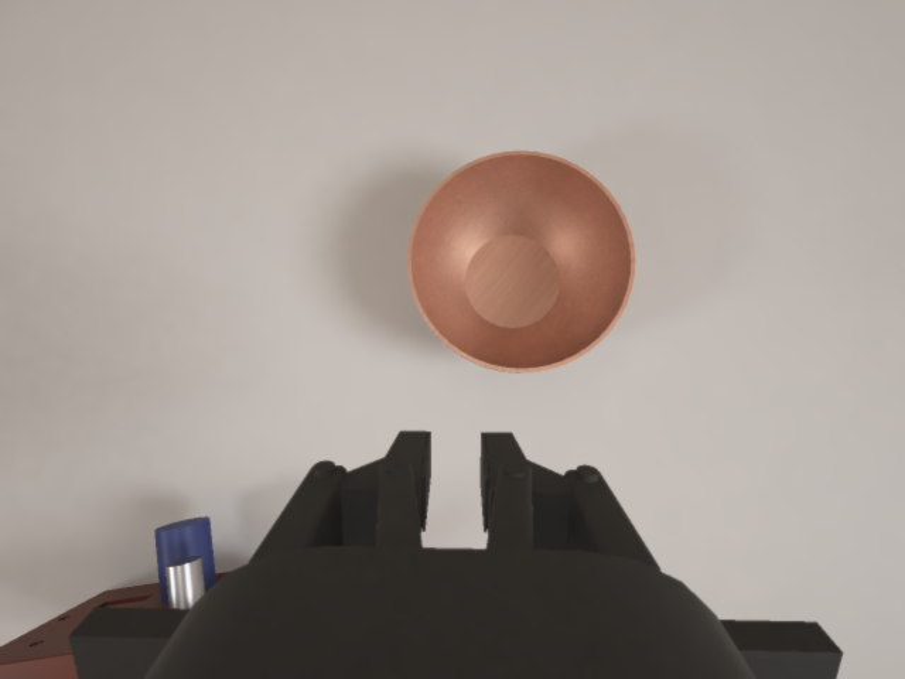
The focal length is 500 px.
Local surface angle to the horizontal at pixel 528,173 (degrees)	77
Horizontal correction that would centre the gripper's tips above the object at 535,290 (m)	0.079
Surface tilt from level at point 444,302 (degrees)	49
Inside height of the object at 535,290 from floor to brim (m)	0.044
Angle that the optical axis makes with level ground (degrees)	83
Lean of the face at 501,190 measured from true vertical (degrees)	30
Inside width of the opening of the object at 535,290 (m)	0.096
